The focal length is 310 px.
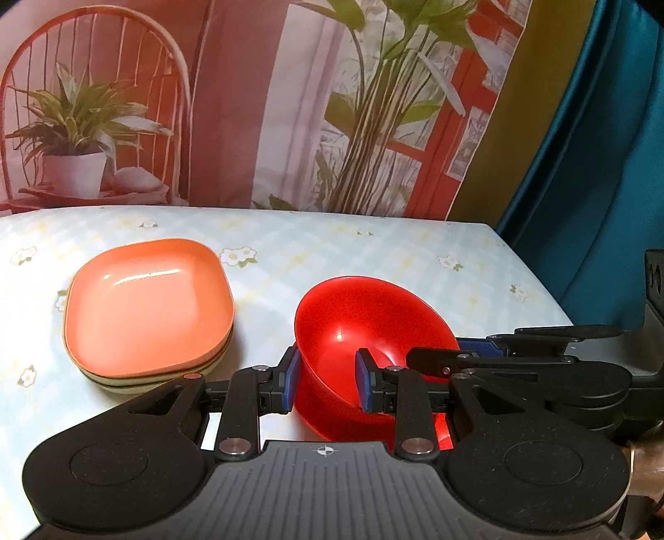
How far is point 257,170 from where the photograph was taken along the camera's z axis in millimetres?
478

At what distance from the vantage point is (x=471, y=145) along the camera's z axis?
504 mm

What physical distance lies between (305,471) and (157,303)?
0.252 meters

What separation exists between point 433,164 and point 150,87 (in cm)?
49.5

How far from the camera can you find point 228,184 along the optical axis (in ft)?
1.585

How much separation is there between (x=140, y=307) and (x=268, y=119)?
0.331 m

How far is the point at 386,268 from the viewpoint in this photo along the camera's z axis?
400 mm

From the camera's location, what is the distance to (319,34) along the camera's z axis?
0.341 meters

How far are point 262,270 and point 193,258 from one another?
0.086 metres

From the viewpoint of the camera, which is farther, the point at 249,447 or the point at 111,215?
the point at 111,215

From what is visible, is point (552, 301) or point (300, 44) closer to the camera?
point (300, 44)

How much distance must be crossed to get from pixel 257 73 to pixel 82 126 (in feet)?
0.963

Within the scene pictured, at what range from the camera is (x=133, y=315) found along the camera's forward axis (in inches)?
9.46

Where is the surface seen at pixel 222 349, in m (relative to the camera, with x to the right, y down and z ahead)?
(-0.075, 0.050, 0.214)

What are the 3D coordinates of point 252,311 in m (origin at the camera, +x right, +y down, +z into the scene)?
(-0.071, 0.030, 0.296)

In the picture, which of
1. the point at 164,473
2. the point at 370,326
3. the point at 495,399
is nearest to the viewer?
the point at 164,473

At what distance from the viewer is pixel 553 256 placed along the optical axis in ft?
1.620

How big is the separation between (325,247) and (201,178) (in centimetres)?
24.5

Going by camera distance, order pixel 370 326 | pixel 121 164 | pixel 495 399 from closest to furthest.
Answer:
pixel 495 399
pixel 370 326
pixel 121 164

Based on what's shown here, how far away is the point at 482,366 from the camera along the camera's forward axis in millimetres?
150

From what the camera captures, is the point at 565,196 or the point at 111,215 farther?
the point at 565,196

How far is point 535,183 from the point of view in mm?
605

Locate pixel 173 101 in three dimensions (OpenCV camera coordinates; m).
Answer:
(-0.224, -0.262, 0.362)
